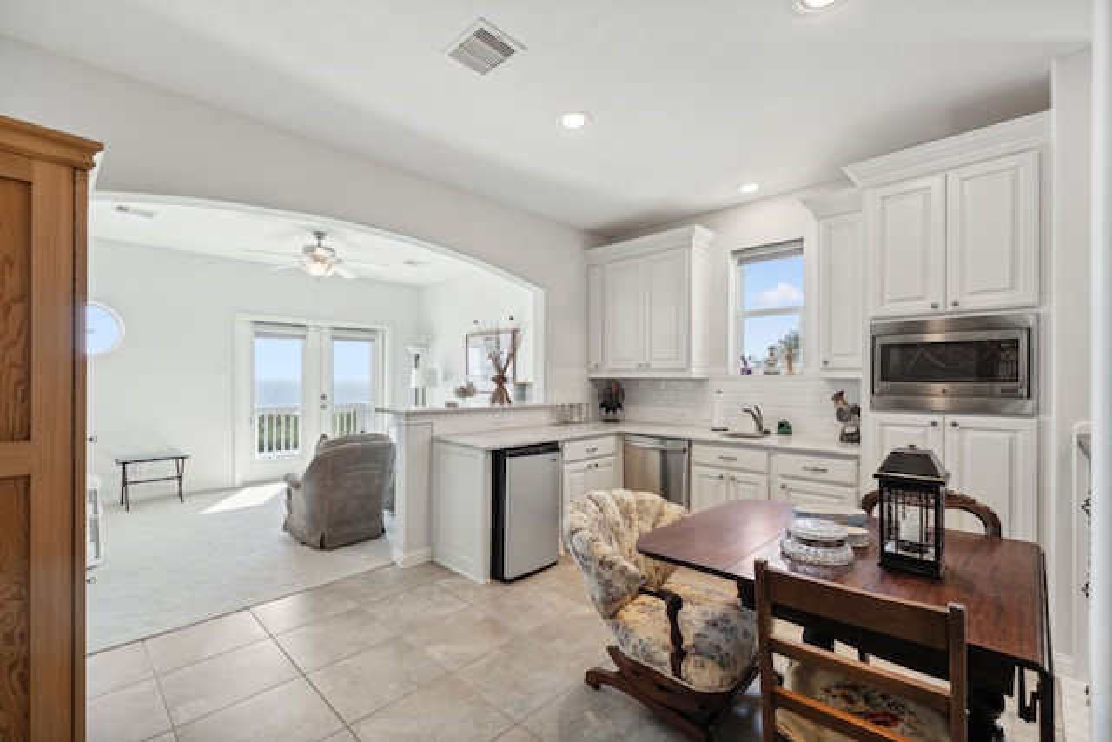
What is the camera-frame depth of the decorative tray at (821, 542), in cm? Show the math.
Edges: (780, 542), (853, 550)
Actual span parallel to the image plane ≈ 23.9 cm
Span in the image = √((853 - 780)² + (550 - 542)²) = 73 px
Focal length ≈ 510 px
Distance from the camera = focal length · actual span / span in the image = 510 · 23.9 / 73 = 167.0 cm
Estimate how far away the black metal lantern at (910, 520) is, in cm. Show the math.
Edges: (913, 446), (907, 572)
Actual span parallel to the image plane ≈ 37.9 cm
Span in the image = √((913 - 907)² + (572 - 446)²) = 126 px
Distance from the camera = focal length · actual span / span in the image = 510 · 37.9 / 126 = 153.4 cm
